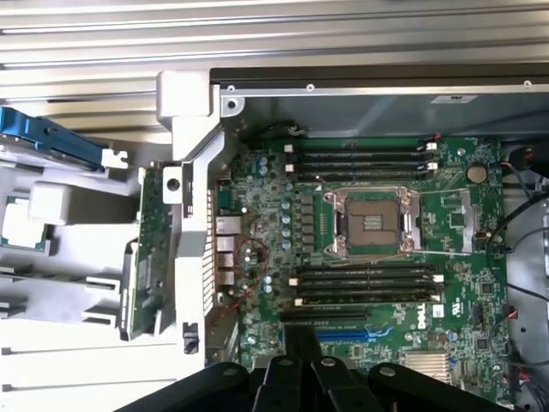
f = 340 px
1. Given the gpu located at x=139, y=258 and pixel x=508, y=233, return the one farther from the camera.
pixel x=508, y=233
